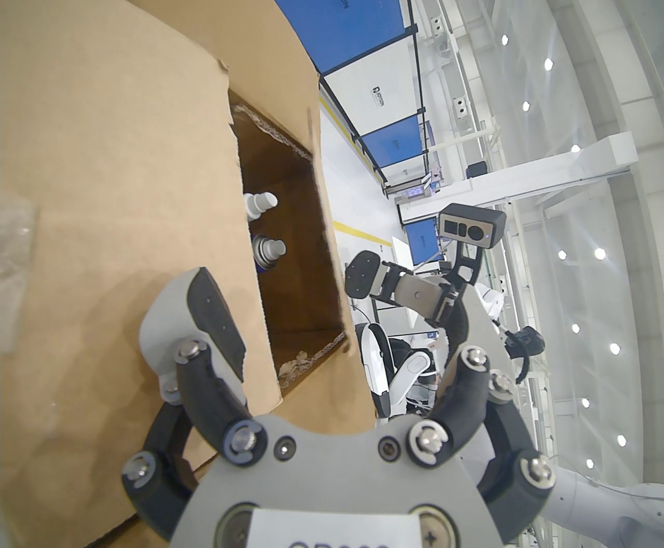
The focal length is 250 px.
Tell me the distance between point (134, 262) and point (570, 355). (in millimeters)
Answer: ~7801 mm.
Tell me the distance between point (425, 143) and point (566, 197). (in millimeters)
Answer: ~3637 mm.
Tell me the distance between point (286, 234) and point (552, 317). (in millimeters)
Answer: ~7374 mm.
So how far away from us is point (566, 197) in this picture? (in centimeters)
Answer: ~512.4 cm.
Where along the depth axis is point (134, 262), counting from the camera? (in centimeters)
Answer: ~10.4 cm.
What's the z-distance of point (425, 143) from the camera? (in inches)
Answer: ~165.2 in.
